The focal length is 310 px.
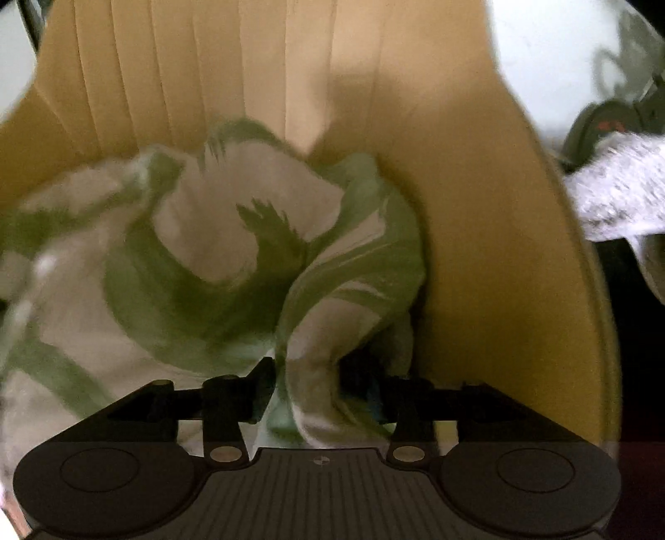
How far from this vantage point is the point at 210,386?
84mm

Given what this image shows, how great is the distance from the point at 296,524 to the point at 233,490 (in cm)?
1.3

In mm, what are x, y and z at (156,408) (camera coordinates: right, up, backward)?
(-41, -31, -68)

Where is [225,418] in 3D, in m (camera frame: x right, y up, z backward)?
(-0.022, -0.031, -0.067)

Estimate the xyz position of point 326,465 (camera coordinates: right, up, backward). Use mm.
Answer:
(2, -33, -50)

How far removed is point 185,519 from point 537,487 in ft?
0.194

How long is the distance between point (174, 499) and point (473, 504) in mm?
48

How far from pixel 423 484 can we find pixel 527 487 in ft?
0.066

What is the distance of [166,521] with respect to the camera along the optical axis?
1.29 inches

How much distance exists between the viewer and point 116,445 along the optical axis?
4.8 centimetres

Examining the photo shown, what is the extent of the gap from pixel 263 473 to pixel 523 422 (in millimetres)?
59

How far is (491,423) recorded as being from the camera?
0.059m

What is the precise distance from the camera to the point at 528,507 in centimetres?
3.3

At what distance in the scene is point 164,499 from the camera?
37 millimetres

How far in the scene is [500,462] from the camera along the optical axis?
0.045 meters

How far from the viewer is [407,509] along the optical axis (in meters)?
0.038

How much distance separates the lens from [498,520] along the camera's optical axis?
32 mm

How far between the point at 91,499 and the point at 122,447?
0.053 feet
